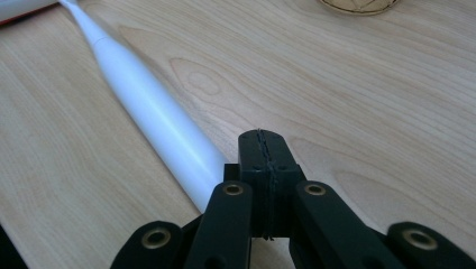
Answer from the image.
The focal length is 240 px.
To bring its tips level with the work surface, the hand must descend 2.2 centimetres.
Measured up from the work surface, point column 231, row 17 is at 0.0 centimetres.
